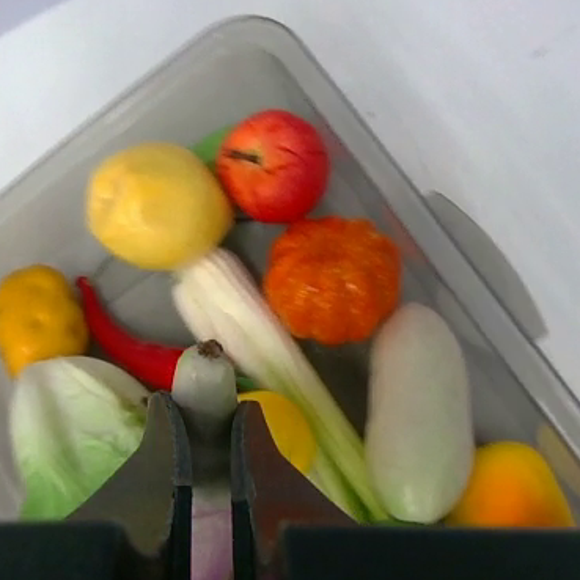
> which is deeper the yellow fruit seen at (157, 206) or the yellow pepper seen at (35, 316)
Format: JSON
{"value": "yellow pepper"}
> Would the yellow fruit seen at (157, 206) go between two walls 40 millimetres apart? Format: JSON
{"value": false}
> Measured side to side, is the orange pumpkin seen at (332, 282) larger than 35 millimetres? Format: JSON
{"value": true}
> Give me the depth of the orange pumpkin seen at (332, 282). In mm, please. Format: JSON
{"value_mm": 339}
